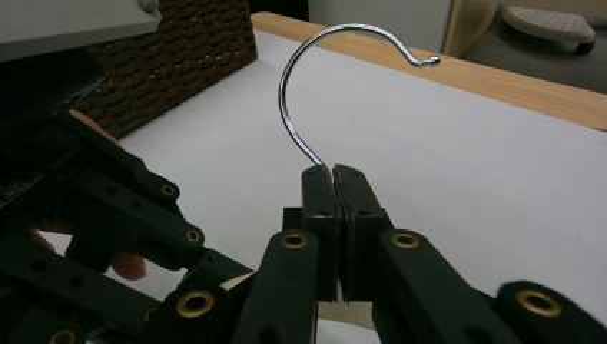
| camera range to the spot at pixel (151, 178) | 4.9 in |
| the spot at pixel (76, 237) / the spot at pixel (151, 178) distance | 1.4 in |
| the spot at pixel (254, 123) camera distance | 12.5 in |
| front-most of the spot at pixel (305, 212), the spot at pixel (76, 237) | the spot at pixel (305, 212) |
